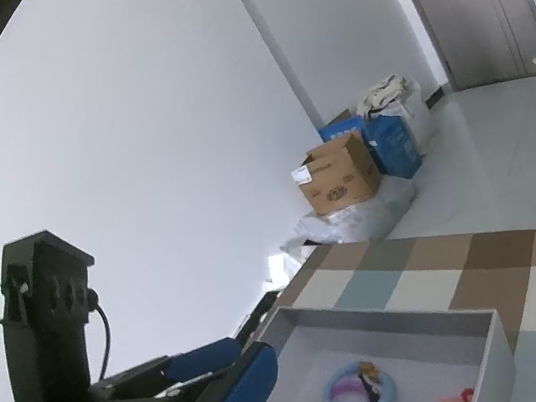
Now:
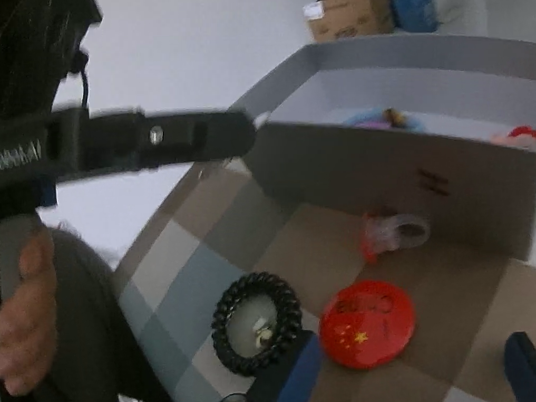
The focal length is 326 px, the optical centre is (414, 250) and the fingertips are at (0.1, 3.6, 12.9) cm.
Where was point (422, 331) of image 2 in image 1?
out of view
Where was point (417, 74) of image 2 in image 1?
[376, 336]
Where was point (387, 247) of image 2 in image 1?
out of view
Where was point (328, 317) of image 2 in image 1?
out of view
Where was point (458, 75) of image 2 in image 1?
[410, 336]
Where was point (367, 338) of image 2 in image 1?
out of view
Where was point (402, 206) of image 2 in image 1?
out of view
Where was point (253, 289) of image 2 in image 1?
out of view
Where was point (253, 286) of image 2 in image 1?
out of view
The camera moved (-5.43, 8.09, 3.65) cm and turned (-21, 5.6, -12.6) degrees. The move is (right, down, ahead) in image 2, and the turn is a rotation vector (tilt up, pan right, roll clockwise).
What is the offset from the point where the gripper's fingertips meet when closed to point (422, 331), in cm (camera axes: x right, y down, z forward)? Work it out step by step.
Match in image 1: out of view, so can't triangulate
Depth by eye ≈ 13.4 cm
Right of the camera = (x − centre x) × depth / focal length = (422 − 414) × 13.4 / 326 = 0.3 cm
Down from the camera = (y − centre y) × depth / focal length = (331 − 250) × 13.4 / 326 = 3.3 cm
From the fingertips = (right, down, depth) − fingertips = (0.3, 3.3, 13.4) − (0.1, 3.6, 12.9) = (0.2, -0.3, 0.5) cm
Between the fingers? maybe
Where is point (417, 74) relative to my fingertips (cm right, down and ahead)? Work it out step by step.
Match in image 1: (376, 336)
Lens distortion: too large to triangulate
Depth by eye ≈ 18.8 cm
Right of the camera ≈ 0.2 cm
Down from the camera ≈ -11.3 cm
From the fingertips = (right, down, depth) − fingertips = (0.2, -11.3, 18.8) − (0.1, 3.6, 12.9) = (0.1, -14.9, 5.9) cm
Between the fingers? no
